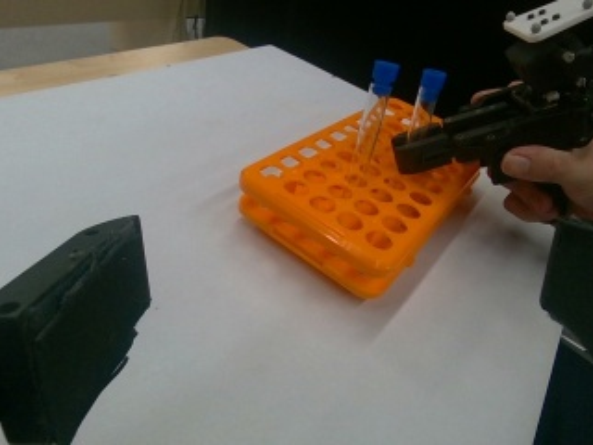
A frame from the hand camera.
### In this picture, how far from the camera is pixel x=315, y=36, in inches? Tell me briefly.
Around 51.8 inches.

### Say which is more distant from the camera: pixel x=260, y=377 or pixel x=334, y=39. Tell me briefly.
Pixel x=334, y=39 is deeper.

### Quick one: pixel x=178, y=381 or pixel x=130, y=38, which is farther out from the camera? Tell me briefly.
Pixel x=130, y=38, I'd say.

